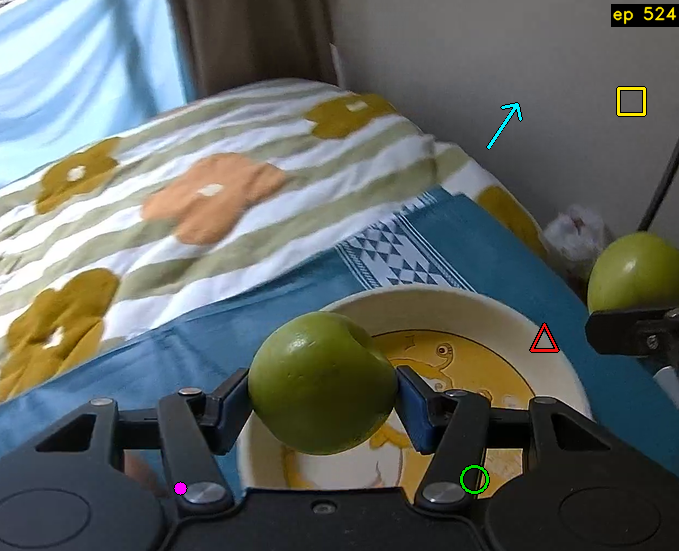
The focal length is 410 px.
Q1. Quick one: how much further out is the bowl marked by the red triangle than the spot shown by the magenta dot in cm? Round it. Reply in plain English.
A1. It's 17 centimetres farther away.

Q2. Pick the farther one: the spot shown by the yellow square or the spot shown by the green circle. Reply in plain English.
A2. Farther: the spot shown by the yellow square

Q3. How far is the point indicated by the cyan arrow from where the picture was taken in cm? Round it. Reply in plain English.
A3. Roughly 76 centimetres.

